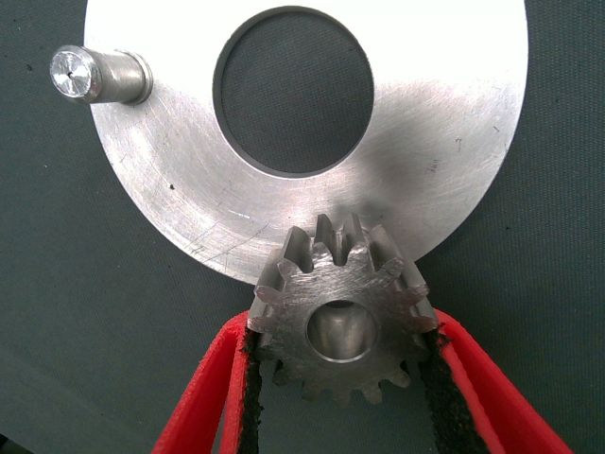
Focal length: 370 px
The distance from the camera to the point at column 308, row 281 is 77 millimeters.
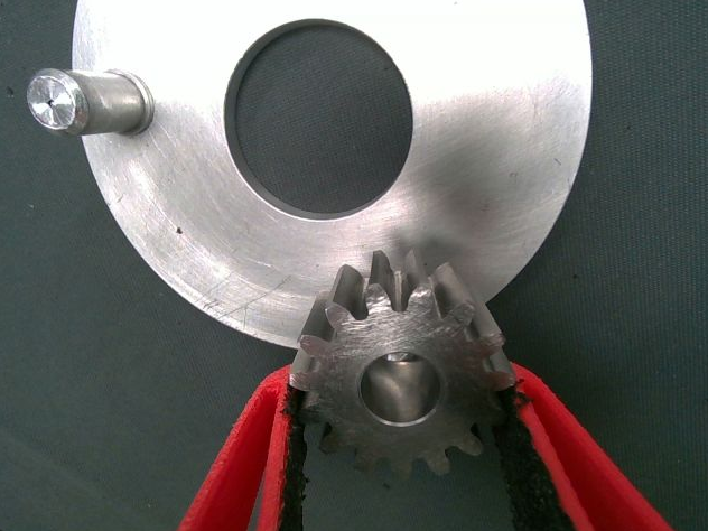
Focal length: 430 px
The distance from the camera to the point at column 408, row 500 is 162 millimeters.
